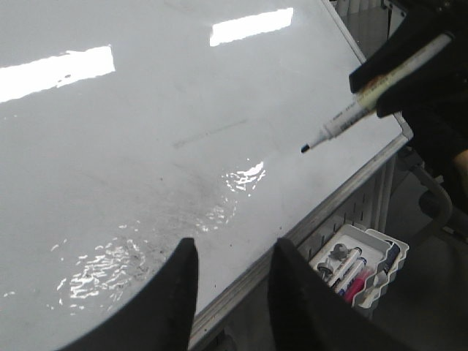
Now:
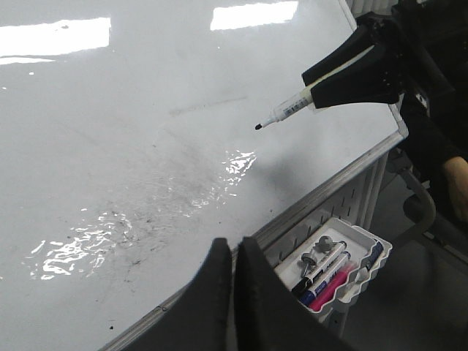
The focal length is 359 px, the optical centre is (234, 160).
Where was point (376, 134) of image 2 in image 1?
[380, 139]
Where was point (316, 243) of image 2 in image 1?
[331, 251]
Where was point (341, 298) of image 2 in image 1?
[361, 304]
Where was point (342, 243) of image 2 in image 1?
[357, 249]
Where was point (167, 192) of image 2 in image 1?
[177, 222]
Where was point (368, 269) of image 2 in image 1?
[386, 272]
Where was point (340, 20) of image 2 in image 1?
[333, 32]
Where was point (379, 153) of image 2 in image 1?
[385, 158]
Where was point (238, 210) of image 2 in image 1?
[248, 231]
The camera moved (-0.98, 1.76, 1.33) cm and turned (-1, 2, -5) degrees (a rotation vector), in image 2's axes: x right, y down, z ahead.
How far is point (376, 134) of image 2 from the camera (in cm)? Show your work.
Match in image 1: (380, 139)
Lens distortion: small
Without the rotation = (380, 139) rotated by (1, -2, 5) degrees = (367, 145)
Shift in y = 145 - 134 = 11 px
Pixels from centre = 145 - 160 = -15 px
Depth = (focal length · move down - pixels from centre · move ahead) / shift = (359 · 1.76 - (-15) · 1.33) / 11 = (631.84 - (-19.95)) / 11 = 651.79 / 11 = 59.3 cm
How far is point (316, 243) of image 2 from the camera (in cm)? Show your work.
Match in image 1: (331, 251)
Lens distortion: small
Without the rotation = (331, 251) rotated by (1, -2, 5) degrees = (309, 251)
Shift in y = 251 - 243 = 8 px, too small to triangulate
Estimated depth ≈ 59.8 cm
